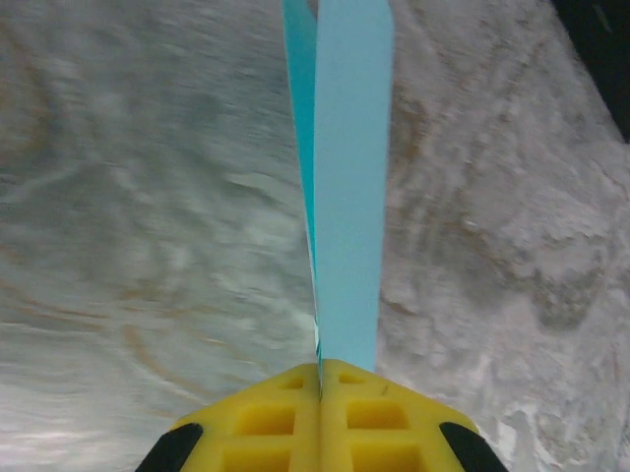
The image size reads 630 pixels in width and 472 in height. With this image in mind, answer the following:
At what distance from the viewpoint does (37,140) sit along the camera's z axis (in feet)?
0.351

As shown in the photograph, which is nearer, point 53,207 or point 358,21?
point 53,207

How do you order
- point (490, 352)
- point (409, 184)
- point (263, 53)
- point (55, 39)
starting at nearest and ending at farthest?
point (55, 39), point (263, 53), point (409, 184), point (490, 352)

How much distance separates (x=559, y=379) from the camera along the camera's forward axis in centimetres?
30.0

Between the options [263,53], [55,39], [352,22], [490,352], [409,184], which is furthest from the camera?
[490,352]

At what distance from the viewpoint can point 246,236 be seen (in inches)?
5.69

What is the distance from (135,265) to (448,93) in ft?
0.559

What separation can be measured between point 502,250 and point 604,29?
0.522 feet

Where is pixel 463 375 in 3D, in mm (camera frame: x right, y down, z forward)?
(88, 83, 229)

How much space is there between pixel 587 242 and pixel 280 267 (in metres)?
0.277

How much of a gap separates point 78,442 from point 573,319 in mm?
336

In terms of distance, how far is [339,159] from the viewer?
166 mm

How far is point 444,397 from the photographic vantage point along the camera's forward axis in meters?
0.221

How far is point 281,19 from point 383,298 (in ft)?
0.422

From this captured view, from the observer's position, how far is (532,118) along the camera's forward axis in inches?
9.66

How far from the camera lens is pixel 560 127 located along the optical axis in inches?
10.51

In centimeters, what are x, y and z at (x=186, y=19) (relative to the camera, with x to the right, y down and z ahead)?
(-4.3, -7.2, 12.6)

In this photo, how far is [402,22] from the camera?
0.178 m

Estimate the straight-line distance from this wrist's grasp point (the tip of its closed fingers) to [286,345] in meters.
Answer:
0.068

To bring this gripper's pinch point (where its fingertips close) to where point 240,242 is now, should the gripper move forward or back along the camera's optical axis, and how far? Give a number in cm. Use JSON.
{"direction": "forward", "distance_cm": 5.0}

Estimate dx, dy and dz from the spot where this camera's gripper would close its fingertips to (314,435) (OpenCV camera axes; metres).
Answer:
(-0.001, -0.004, -0.032)

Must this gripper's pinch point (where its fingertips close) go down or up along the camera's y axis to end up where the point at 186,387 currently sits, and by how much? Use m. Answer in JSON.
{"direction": "down", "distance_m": 0.019}

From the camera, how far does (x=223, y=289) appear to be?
0.464 feet

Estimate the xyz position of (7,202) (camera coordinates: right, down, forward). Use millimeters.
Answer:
(-85, -9, 105)

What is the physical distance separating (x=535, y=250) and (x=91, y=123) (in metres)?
0.267

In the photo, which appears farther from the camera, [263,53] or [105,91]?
[263,53]

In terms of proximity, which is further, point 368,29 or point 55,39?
point 368,29
